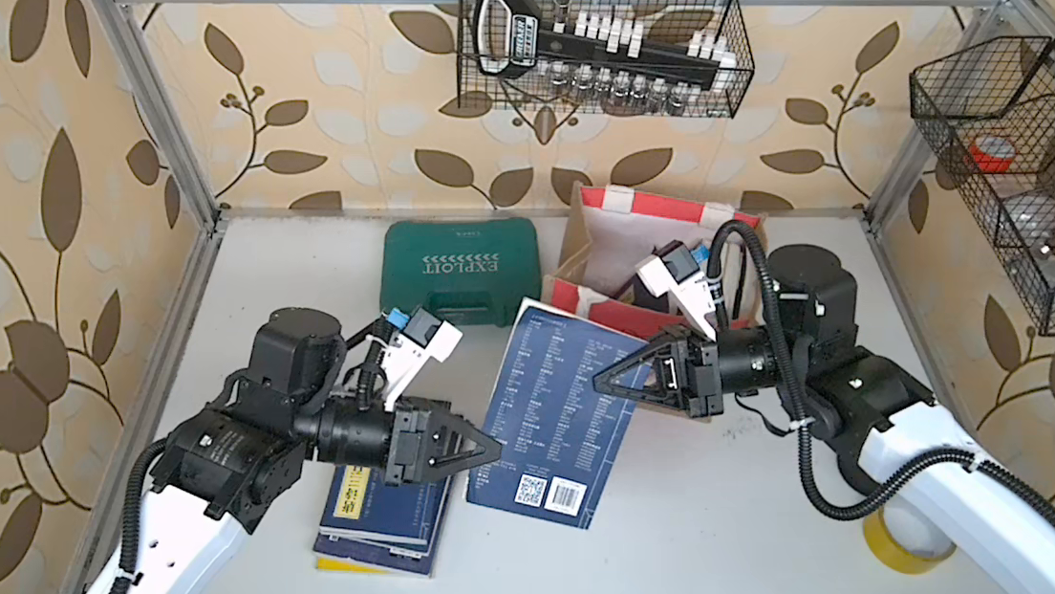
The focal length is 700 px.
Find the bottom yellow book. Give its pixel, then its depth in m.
(339, 564), 0.840 m
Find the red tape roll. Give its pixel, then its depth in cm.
(991, 152), 81.5 cm
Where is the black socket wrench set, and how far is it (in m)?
(523, 36), 0.867 m
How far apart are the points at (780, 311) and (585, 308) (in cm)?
27.4
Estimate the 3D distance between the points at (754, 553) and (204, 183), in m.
1.022
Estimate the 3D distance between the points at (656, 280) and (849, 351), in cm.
16.9
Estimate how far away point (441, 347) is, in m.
0.598
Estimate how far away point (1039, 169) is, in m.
0.832
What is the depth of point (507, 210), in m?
1.258
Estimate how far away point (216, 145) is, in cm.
115.8
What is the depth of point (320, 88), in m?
1.064
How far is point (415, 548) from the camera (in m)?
0.829
